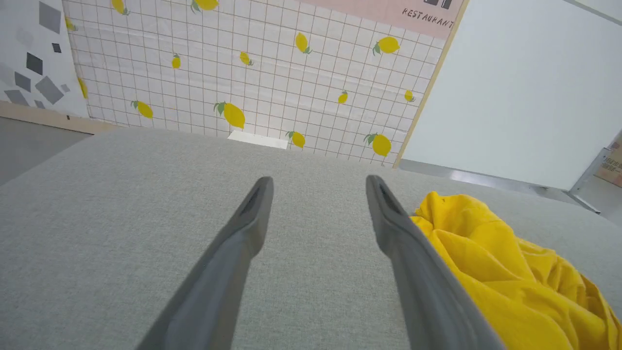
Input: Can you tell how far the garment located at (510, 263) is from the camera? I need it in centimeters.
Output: 20.2cm
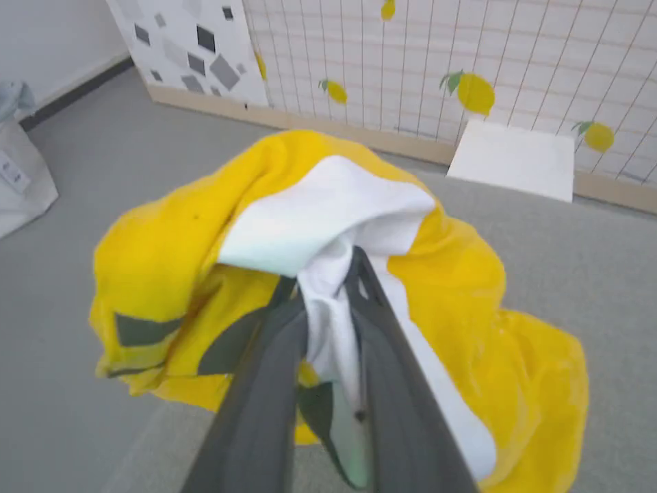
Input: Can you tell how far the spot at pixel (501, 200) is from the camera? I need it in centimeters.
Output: 31.6cm
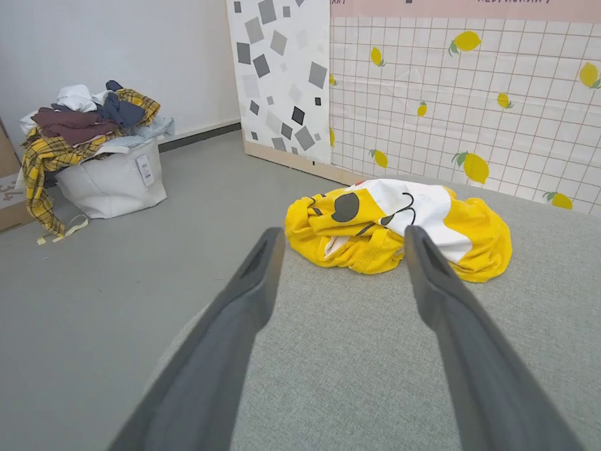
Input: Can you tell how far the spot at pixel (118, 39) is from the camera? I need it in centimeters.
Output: 136.2cm
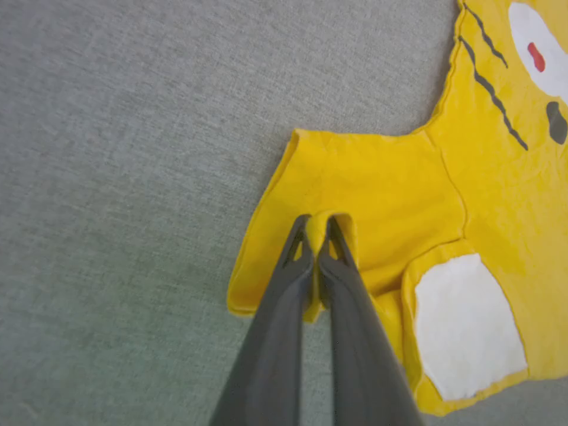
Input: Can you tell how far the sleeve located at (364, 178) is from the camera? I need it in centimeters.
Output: 12.4cm
